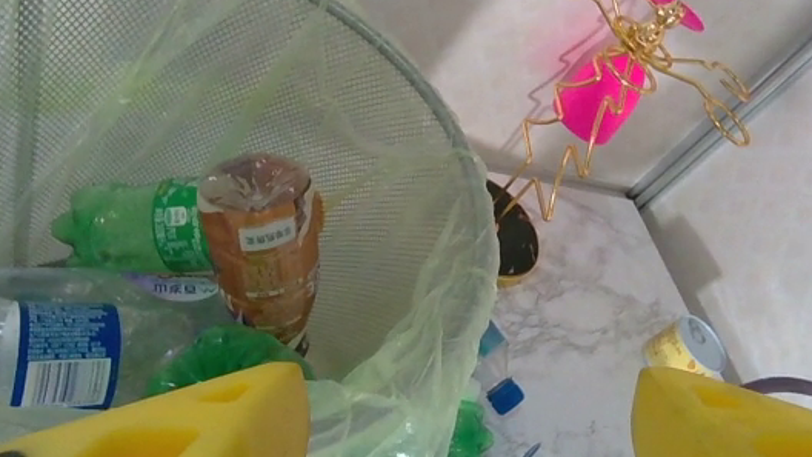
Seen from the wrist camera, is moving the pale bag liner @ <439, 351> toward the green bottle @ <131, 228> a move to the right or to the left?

left

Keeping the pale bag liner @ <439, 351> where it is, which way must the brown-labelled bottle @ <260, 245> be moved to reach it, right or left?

right

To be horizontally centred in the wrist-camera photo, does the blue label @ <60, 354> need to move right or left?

right

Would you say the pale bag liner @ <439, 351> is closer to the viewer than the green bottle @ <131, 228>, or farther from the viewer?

closer

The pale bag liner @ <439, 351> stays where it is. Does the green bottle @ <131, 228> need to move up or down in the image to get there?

down

